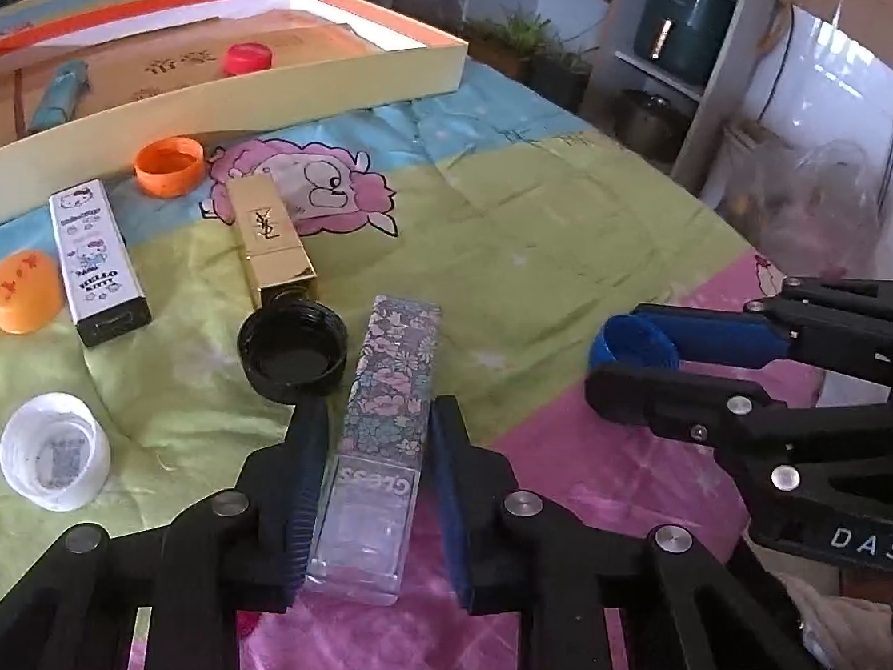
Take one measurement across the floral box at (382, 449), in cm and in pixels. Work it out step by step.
True size ≈ 1.9 cm
Edges: (338, 442), (423, 457)
Size in the image = √((423 - 338)² + (457 - 442)²) = 86 px
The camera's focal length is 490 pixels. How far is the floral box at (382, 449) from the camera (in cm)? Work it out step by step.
Distance from the camera = focal length · true size / size in the image = 490 · 1.9 / 86 = 10.8 cm
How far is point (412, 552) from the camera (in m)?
0.104
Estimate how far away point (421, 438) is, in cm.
10.9
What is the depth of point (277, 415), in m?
0.126
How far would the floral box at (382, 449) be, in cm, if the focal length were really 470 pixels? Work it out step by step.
Distance from the camera = focal length · true size / size in the image = 470 · 1.9 / 86 = 10.4 cm
